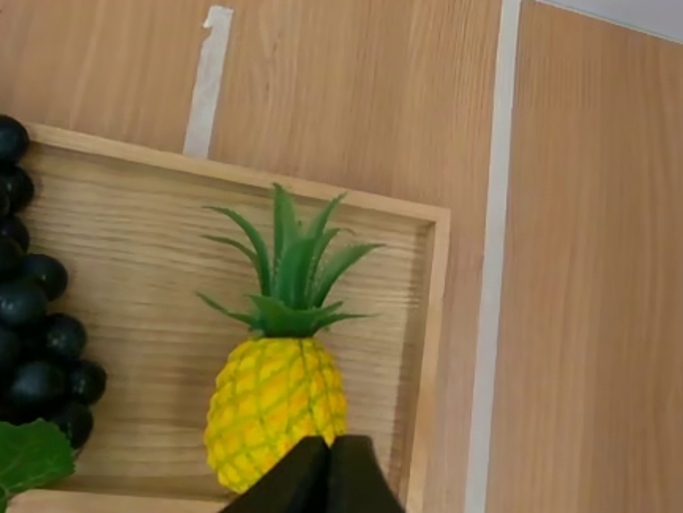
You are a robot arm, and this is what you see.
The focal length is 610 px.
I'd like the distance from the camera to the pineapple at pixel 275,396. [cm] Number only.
23.6
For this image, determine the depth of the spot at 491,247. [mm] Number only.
337
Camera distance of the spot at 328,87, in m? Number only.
0.339
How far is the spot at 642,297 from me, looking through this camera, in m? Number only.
0.347
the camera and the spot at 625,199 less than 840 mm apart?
Yep
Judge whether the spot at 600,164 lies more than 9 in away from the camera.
Yep
